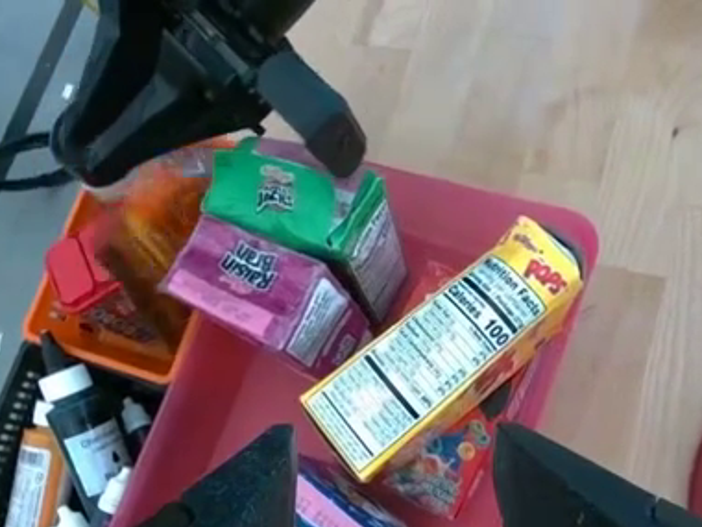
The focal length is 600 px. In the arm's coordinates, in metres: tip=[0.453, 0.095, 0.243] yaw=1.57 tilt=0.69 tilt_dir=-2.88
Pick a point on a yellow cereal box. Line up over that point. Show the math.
Yellow cereal box: pixel (451, 361)
Going straight down, the gripper lands at: (444, 499)
Gap right in the picture ~ 0.010 m
Gap up in the picture ~ 0.048 m
Picture right, in the arm's axes = (cos(yaw), sin(yaw)) = (cos(1.57), sin(1.57)) = (0.001, 1.000)
Picture up, in the arm's axes = (-sin(yaw), cos(yaw)) = (-1.000, 0.001)
Move = gap right * picture right + gap up * picture up = 0.010 * (0.001, 1.000) + 0.048 * (-1.000, 0.001) = (-0.048, 0.010) m
New position = tip + move = (0.453, 0.095) + (-0.048, 0.010) = (0.405, 0.105) m
Distance to move = sqrt((-0.048)**2 + 0.010**2) = 0.049 m
Lined up before moving (within 0.02 m)? 0.049 >= 0.02, so no
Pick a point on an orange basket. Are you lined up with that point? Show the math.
Orange basket: pixel (100, 352)
Going straight down, the gripper lands at: (444, 499)
Gap right in the picture ~ -0.202 m
Gap up in the picture ~ 0.090 m
Picture right, in the arm's axes = (cos(yaw), sin(yaw)) = (cos(1.57), sin(1.57)) = (0.001, 1.000)
Picture up, in the arm's axes = (-sin(yaw), cos(yaw)) = (-1.000, 0.001)
Move = gap right * picture right + gap up * picture up = -0.202 * (0.001, 1.000) + 0.090 * (-1.000, 0.001) = (-0.090, -0.202) m
New position = tip + move = (0.453, 0.095) + (-0.090, -0.202) = (0.363, -0.107) m
Distance to move = sqrt((-0.090)**2 + (-0.202)**2) = 0.221 m
Lined up (within 0.02 m)? 0.221 >= 0.02, so no
